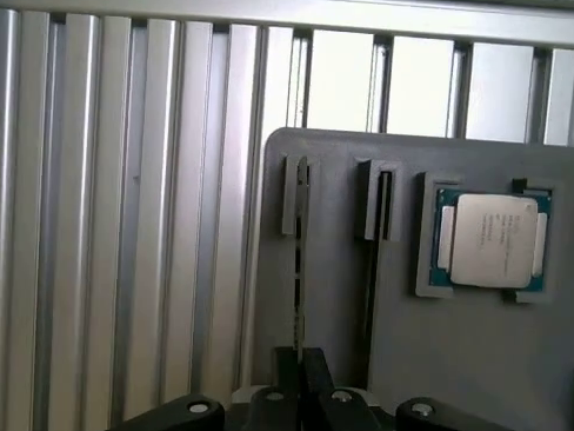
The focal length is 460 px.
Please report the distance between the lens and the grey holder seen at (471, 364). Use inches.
9.0
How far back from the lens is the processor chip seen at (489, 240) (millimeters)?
214
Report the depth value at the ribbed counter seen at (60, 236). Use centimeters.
22.3
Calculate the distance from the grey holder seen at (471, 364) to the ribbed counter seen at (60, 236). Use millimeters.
212
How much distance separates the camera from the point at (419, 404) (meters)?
0.105
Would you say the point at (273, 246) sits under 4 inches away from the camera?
No
